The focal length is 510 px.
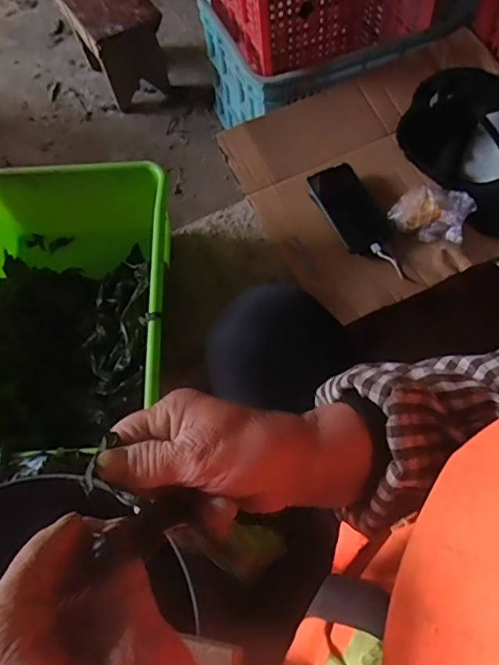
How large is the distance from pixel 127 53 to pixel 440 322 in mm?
920

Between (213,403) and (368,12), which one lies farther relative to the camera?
(368,12)

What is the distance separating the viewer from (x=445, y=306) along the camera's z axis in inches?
34.00

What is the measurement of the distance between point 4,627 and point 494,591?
19.0 cm

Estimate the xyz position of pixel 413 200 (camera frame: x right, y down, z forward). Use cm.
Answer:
(26.0, -21.0, 78.9)

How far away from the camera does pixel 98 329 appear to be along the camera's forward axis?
0.691m

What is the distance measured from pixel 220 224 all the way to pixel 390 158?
0.316m

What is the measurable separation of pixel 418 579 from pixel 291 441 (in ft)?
0.289

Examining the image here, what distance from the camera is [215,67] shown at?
1150 millimetres

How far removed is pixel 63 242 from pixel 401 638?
0.768 m

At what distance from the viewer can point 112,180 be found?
0.758 m

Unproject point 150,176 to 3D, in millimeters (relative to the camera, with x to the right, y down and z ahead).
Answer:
(-141, -225, 745)

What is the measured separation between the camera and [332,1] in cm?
119.6

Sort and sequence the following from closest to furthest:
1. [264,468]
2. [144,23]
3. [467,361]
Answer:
1. [264,468]
2. [467,361]
3. [144,23]

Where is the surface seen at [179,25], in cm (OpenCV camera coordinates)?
(-20.0, -88.8, 148.2)

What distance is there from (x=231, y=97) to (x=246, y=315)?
2.781ft

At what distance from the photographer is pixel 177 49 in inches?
56.14

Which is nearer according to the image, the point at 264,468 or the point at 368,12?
the point at 264,468

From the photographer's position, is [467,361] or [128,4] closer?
[467,361]

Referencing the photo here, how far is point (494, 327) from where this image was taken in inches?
33.07

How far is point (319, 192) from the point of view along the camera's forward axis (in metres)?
0.850

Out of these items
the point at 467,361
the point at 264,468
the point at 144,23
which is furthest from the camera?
the point at 144,23

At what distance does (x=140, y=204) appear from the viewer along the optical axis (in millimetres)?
785
